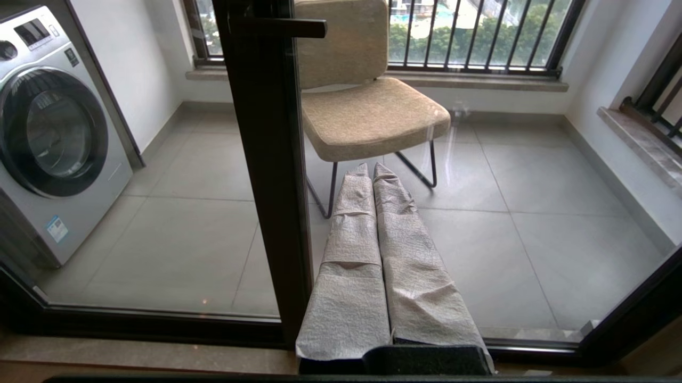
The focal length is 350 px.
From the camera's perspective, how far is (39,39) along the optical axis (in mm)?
1205

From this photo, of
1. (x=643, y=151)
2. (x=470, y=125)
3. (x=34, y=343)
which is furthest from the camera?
(x=470, y=125)

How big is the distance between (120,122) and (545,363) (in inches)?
77.38

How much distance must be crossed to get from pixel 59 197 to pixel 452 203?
5.340 ft

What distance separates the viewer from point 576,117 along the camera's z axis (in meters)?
2.042

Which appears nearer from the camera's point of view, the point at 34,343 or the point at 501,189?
the point at 34,343

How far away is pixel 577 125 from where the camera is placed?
2.030 m

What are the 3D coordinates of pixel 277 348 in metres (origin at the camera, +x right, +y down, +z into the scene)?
(-0.215, 0.476, 1.172)

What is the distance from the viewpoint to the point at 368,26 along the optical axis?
160.8 centimetres

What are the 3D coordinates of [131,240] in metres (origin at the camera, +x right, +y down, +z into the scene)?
(-0.907, 0.150, 1.504)

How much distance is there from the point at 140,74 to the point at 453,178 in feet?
5.496

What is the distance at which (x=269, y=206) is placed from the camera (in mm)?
698

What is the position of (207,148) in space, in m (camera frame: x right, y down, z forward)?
(-0.744, -0.318, 1.931)

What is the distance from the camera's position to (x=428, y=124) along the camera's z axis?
56.95 inches

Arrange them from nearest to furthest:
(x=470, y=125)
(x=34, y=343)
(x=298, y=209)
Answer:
(x=298, y=209) → (x=34, y=343) → (x=470, y=125)

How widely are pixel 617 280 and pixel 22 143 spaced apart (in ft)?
7.284

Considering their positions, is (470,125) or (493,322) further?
(470,125)

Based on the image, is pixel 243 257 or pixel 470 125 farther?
pixel 470 125

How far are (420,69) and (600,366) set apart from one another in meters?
1.660

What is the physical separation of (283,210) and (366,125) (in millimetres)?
846

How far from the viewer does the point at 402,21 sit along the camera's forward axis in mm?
1883

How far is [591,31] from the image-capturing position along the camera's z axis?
1809 millimetres

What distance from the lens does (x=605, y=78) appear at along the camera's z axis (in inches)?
71.35
